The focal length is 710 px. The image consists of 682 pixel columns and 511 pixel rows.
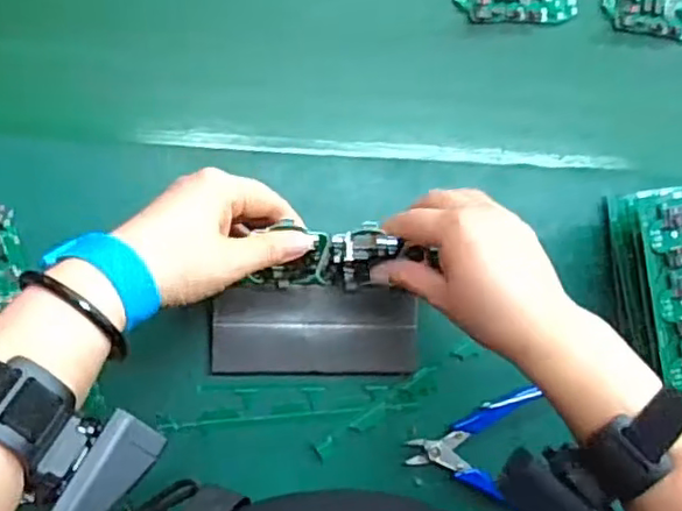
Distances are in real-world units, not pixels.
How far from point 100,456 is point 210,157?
0.830ft

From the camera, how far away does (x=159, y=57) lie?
527 mm

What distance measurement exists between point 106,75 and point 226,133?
93 millimetres

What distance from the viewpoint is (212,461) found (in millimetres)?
495

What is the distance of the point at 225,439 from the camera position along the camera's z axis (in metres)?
0.499

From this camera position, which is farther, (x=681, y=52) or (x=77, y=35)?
(x=681, y=52)

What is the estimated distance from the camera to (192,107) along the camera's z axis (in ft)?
1.726

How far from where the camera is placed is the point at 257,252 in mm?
394

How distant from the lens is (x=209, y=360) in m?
0.504

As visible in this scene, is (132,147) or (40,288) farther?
(132,147)

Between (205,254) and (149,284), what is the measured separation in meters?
0.034

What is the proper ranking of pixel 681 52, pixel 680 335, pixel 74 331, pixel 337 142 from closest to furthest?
pixel 74 331
pixel 680 335
pixel 337 142
pixel 681 52

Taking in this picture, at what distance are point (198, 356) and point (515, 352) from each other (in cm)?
23.4

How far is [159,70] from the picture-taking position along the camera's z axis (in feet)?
1.725

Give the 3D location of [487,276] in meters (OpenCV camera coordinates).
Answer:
(0.081, 0.012, 0.388)

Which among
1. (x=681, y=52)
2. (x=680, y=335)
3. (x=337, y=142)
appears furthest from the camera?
(x=681, y=52)

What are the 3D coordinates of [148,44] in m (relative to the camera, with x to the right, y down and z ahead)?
(-0.138, -0.150, 0.526)

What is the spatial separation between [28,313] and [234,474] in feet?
0.758

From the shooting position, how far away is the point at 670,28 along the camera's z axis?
580mm

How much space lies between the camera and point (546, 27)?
57.0 centimetres

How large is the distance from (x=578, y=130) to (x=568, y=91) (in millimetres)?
32

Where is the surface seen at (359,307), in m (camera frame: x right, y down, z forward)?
(0.014, 0.039, 0.516)

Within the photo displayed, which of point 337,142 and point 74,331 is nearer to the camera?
point 74,331
